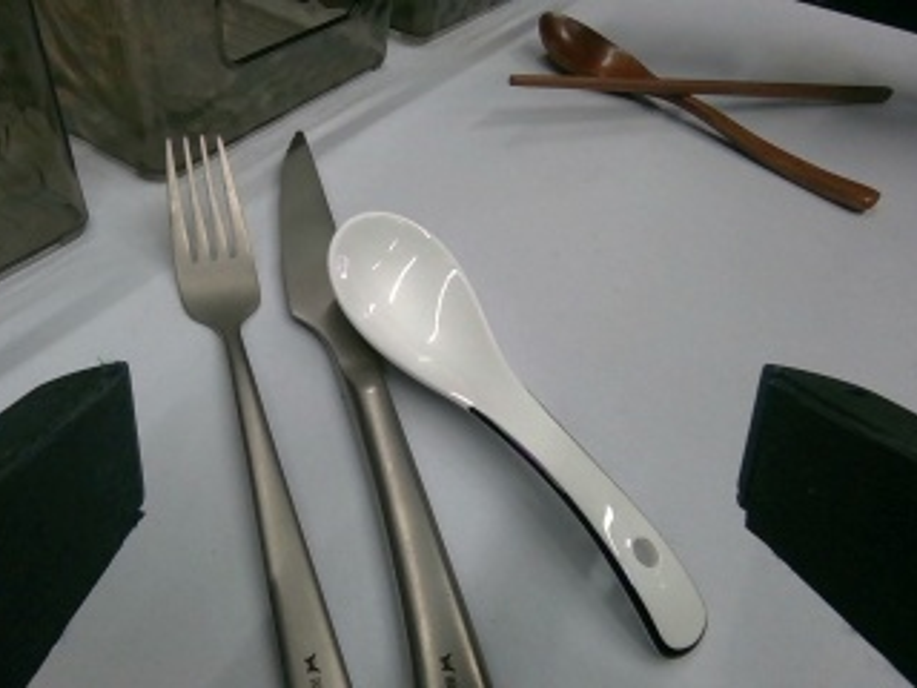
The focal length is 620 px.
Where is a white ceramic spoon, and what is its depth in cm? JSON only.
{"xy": [408, 299], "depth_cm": 17.4}
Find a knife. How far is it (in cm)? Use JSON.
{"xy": [445, 652], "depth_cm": 12.3}
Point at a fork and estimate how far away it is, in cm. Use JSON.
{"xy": [213, 253], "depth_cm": 19.6}
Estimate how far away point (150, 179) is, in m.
0.22
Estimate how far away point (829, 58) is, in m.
0.39
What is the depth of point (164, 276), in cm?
19.2
